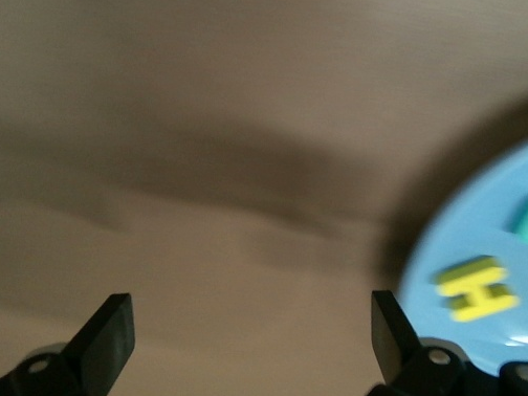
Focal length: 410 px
Q1. What side-to-side motion aligns the claw with the blue plate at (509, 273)? Use centimeters. Round it. Use signs: + is left.
A1. -13

Q2. What distance is the blue plate from the camera at? Use centimeters. Round it.
A2. 20

